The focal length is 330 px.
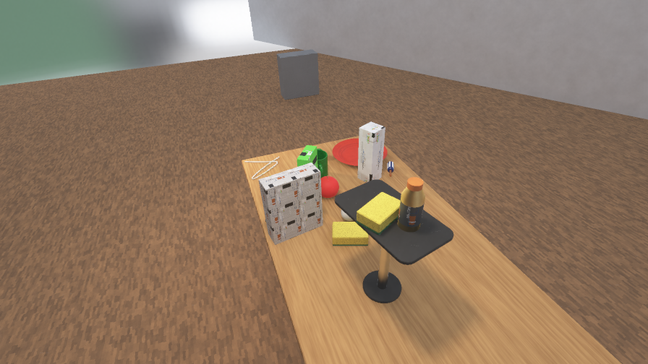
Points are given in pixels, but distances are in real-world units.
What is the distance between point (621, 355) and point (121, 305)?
2173 millimetres

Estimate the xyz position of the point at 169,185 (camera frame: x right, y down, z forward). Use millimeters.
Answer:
(-1109, 29, 2368)

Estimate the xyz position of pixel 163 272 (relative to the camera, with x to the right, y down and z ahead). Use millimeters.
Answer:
(-844, 476, 1729)

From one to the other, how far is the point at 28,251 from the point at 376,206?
2181 mm

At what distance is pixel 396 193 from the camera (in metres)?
0.794

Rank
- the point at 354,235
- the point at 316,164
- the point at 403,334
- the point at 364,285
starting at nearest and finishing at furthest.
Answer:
the point at 403,334 → the point at 364,285 → the point at 354,235 → the point at 316,164

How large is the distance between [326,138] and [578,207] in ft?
6.050

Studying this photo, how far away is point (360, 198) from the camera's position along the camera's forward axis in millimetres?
783

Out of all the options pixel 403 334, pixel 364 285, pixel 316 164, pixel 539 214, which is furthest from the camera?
pixel 539 214

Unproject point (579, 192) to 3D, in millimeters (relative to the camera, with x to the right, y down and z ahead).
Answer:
(1669, 68, 2153)

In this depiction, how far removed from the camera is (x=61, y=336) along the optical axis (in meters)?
1.459

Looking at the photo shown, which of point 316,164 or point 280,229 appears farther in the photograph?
point 316,164

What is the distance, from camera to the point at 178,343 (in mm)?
1414

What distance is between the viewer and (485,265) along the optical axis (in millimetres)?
930

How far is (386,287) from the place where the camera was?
87.1cm

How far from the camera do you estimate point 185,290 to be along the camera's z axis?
5.356 feet

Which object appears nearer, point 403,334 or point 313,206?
point 403,334

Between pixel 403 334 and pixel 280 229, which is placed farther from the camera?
pixel 280 229

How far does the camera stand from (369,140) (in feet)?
3.807

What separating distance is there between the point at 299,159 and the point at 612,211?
6.745 feet

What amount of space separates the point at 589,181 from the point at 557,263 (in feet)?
3.047

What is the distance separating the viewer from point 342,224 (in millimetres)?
1028

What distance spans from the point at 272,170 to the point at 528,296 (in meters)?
0.965
